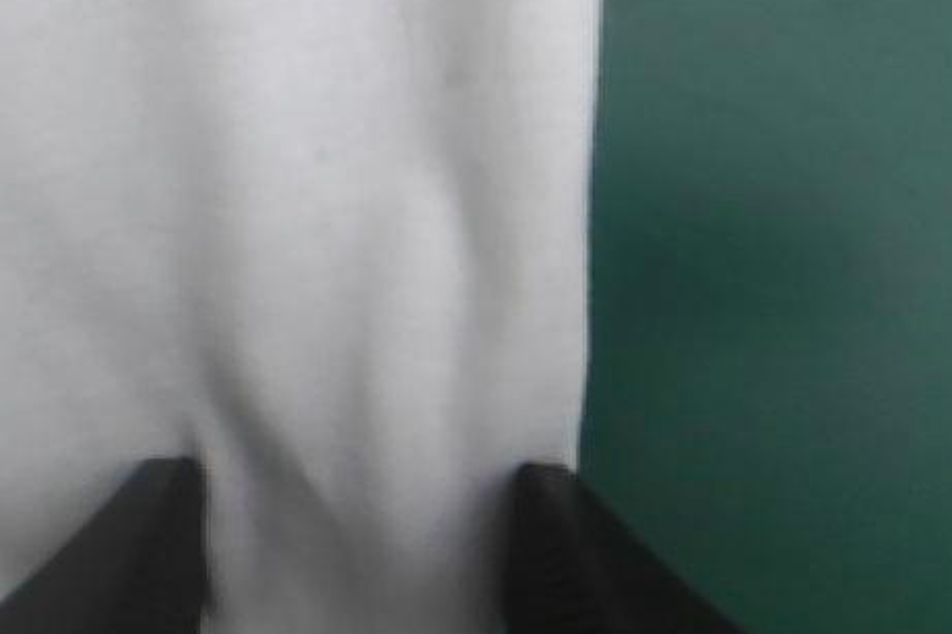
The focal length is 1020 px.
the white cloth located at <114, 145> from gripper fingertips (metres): 0.054
